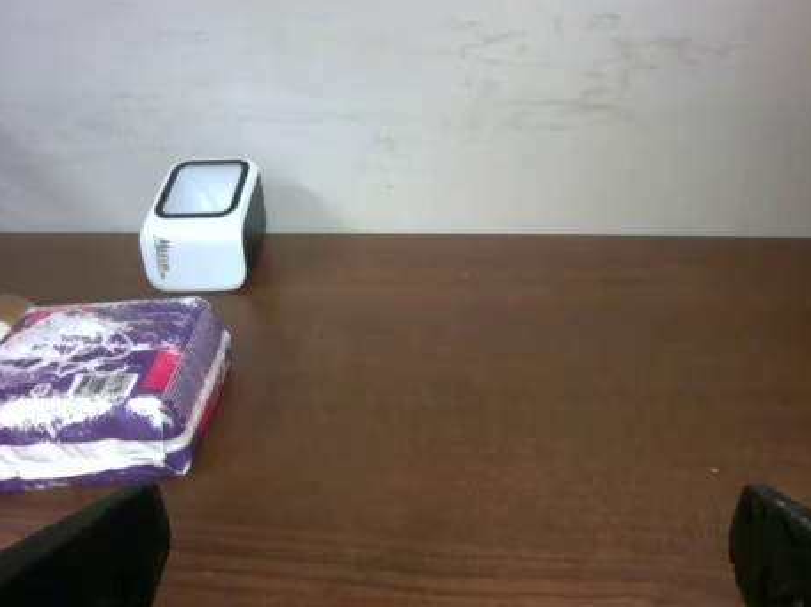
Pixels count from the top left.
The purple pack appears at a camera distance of 29.9 centimetres.
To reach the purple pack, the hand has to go left.
